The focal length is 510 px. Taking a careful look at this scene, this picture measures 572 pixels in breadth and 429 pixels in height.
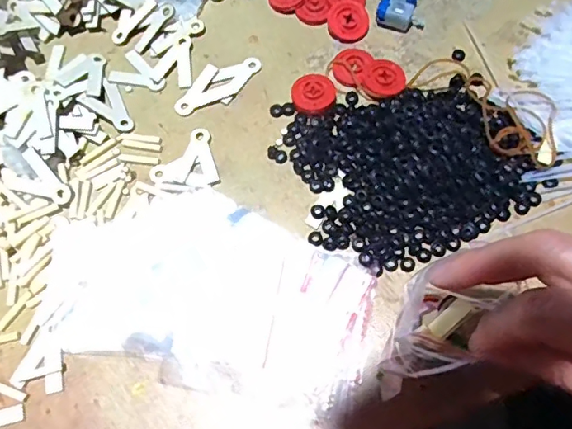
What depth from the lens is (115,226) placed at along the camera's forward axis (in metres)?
0.350

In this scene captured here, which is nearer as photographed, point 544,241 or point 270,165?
point 544,241

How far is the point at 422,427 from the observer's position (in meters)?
0.300

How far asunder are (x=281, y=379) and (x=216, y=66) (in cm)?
23.8

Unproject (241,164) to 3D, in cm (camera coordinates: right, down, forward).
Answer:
(-3.2, -3.6, 36.7)

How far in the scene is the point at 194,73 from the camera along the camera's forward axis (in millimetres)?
393

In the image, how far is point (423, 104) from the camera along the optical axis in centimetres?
35.9

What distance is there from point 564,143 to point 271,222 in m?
0.209

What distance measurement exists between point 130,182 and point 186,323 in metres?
0.111

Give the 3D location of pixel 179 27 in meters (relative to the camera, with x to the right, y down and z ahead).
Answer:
(-0.086, -0.150, 0.407)

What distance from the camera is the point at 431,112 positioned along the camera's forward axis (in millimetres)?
352

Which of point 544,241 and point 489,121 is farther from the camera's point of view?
point 489,121

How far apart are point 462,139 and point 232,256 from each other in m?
0.173

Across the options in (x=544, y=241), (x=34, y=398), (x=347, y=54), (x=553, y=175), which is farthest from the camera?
(x=347, y=54)

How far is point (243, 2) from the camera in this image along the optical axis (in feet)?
1.375

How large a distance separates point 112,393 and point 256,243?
5.12 inches

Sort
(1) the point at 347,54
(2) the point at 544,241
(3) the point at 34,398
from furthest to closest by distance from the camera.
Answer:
1. (1) the point at 347,54
2. (3) the point at 34,398
3. (2) the point at 544,241

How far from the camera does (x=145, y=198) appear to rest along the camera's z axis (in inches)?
14.07

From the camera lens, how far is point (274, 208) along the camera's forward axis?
35.5 centimetres

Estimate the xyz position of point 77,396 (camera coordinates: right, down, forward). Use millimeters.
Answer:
(-130, 113, 315)

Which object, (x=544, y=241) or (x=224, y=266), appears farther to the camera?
(x=224, y=266)

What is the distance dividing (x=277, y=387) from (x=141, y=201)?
0.157 metres

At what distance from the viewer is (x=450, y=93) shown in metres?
0.372
